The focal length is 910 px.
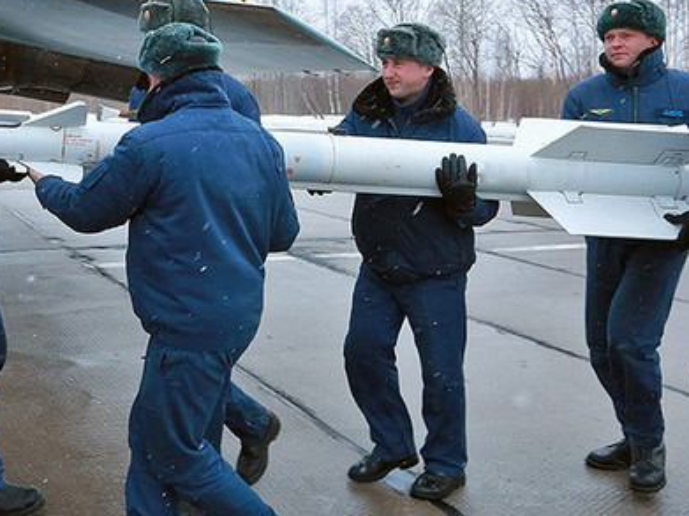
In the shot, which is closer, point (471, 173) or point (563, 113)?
point (471, 173)

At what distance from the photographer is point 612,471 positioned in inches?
151

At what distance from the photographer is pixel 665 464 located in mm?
3836

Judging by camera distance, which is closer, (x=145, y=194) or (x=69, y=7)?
(x=145, y=194)

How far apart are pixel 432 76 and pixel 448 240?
0.64 meters

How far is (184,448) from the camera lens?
2.55m

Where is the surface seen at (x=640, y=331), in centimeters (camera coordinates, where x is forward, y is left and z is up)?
(364, -113, -28)

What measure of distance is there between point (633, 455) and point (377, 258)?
1.29 meters

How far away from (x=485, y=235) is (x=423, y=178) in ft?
24.2

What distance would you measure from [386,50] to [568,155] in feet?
3.26

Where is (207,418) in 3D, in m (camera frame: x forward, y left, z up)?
(2.59, 0.39, -0.45)

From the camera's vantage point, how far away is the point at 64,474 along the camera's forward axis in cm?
349

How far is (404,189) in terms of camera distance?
3.49m

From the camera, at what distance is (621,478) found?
3.77 meters

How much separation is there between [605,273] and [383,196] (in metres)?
1.02

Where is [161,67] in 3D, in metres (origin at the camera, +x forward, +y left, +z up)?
(2.60, 0.54, 0.56)

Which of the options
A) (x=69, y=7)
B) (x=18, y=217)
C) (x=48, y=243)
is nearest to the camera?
(x=69, y=7)

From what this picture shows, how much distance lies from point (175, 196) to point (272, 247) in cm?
44

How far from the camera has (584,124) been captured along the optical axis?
3.71m

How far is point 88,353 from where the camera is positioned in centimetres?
516

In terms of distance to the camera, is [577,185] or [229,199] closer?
[229,199]

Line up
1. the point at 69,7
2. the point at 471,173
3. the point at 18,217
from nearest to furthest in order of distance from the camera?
the point at 471,173 < the point at 69,7 < the point at 18,217

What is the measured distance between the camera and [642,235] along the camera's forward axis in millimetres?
3658
